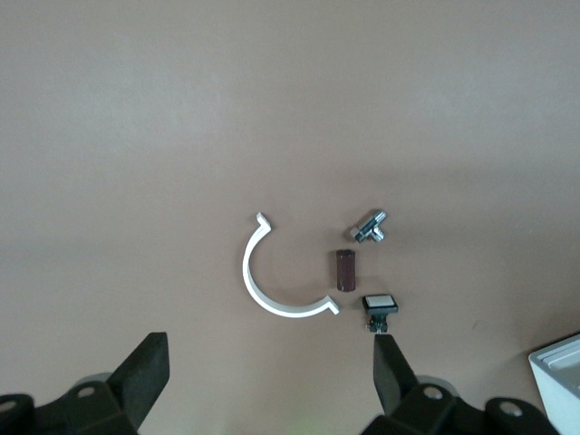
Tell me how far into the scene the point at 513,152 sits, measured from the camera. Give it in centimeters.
52.9 centimeters
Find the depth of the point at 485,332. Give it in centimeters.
59.8 centimeters
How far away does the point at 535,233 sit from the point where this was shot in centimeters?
56.1 centimeters
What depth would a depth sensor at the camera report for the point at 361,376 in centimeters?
60.9 centimeters
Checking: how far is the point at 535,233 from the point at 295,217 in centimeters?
38.7 centimeters
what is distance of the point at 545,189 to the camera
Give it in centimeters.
54.5 centimeters
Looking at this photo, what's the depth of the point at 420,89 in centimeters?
50.3 centimeters
